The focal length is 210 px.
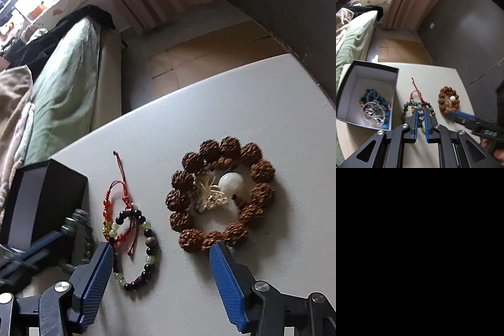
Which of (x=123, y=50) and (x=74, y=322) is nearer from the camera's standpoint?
(x=74, y=322)

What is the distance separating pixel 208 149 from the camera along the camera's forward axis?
0.544 feet

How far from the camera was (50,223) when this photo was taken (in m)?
0.188

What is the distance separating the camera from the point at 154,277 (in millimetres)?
158

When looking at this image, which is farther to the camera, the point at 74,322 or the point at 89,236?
the point at 89,236

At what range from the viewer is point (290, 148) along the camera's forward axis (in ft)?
0.492

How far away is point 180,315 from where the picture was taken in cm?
13.4

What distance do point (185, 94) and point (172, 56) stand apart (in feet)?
3.228

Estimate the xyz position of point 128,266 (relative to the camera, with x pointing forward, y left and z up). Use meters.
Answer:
(0.173, 0.037, -0.090)

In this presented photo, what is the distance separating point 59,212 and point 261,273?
20.5 cm

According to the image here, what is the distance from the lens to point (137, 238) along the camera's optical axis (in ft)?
0.595

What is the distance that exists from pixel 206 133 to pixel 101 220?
0.141 meters

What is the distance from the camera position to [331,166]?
12.7cm

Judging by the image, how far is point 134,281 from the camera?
16.0 cm

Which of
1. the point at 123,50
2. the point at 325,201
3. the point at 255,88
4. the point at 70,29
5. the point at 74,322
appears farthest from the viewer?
the point at 123,50

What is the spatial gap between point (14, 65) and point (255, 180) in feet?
4.099

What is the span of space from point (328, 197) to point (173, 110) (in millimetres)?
176

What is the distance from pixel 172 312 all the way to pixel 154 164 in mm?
138

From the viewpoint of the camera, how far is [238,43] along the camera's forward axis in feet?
2.865

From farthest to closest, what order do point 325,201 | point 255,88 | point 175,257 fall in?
point 255,88 → point 175,257 → point 325,201

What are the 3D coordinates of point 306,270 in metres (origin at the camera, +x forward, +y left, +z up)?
(0.108, -0.100, -0.068)

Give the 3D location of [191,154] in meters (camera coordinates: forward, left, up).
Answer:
(0.174, -0.020, 0.012)

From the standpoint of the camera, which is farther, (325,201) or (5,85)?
(5,85)
